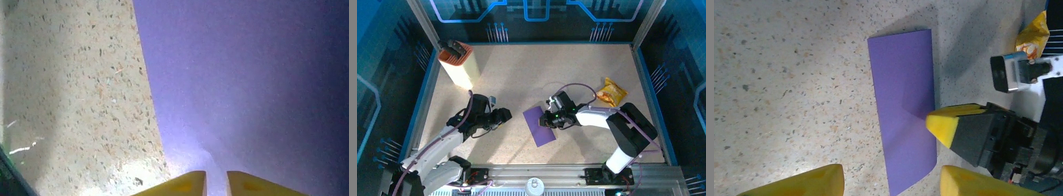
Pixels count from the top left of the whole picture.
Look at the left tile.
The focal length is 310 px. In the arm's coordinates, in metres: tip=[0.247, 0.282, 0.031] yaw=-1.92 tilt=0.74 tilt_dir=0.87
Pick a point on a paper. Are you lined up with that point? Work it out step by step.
Paper: pixel (257, 38)
Spot straight below the gripper: (254, 159)
Error right in the picture ≈ 0.001 m
Error up in the picture ≈ 0.043 m
Picture right, in the arm's axes = (cos(yaw), sin(yaw)) = (cos(-1.92), sin(-1.92)) = (-0.342, -0.940)
Picture up, in the arm's axes = (-sin(yaw), cos(yaw)) = (0.940, -0.342)
Move = error right × picture right + error up × picture up = 0.001 × (-0.342, -0.940) + 0.043 × (0.940, -0.342) = (0.040, -0.016) m
New position = tip + move = (0.247, 0.282) + (0.040, -0.016) = (0.287, 0.266) m
Length of the move = √(0.040² + (-0.016)²) = 0.043 m
Lined up (within 0.02 m)? 0.043 ≥ 0.02, so no
